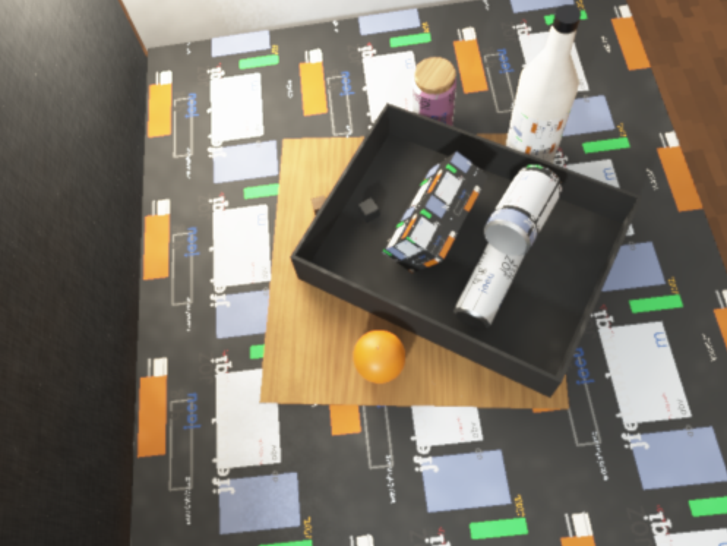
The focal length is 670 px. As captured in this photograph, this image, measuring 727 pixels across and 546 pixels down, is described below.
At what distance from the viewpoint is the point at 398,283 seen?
99.9 centimetres

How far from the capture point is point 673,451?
87.9 centimetres

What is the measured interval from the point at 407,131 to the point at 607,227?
34.1cm

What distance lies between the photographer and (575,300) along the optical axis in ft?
3.180

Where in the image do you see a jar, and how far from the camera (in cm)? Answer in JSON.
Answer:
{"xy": [435, 90], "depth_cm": 98.8}

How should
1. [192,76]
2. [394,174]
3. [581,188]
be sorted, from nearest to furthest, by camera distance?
[581,188] < [394,174] < [192,76]

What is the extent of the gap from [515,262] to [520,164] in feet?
0.528

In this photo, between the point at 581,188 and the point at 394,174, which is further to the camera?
the point at 394,174

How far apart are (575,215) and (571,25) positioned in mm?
313

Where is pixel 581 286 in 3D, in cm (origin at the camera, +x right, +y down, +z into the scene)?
(31.3, 1.9, 97.8)

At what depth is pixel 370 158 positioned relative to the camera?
3.542ft

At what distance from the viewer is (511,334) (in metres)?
0.954

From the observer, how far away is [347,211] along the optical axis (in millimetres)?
1056

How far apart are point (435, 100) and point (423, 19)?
29.5 cm

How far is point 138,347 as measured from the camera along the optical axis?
0.987 metres

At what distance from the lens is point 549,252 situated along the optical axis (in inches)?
39.52

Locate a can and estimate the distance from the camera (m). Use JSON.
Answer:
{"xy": [487, 289], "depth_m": 0.928}

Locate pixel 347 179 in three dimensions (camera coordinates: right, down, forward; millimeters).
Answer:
(-24, -142, 1019)

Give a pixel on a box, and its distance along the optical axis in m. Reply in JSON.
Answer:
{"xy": [435, 214], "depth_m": 0.926}

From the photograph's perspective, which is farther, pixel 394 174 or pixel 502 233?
pixel 394 174
